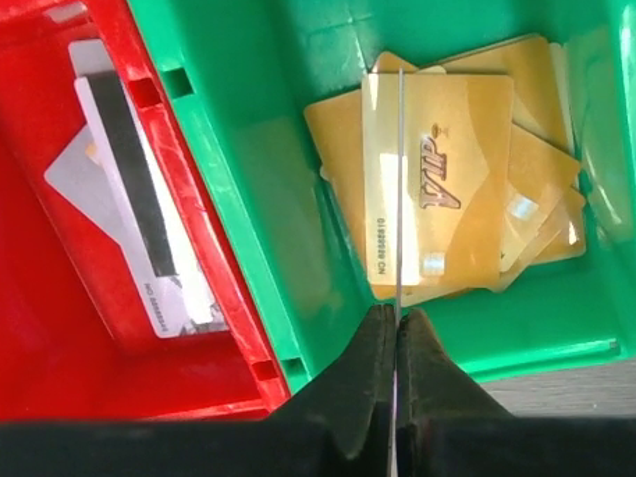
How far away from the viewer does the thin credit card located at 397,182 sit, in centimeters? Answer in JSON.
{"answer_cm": 22.4}

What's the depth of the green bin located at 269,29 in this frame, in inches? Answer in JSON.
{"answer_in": 8.2}

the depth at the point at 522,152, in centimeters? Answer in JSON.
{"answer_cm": 21.4}

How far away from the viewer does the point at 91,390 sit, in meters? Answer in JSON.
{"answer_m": 0.270}

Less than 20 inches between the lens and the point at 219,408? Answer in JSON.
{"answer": true}

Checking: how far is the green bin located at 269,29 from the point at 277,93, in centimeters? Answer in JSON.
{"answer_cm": 2.2}

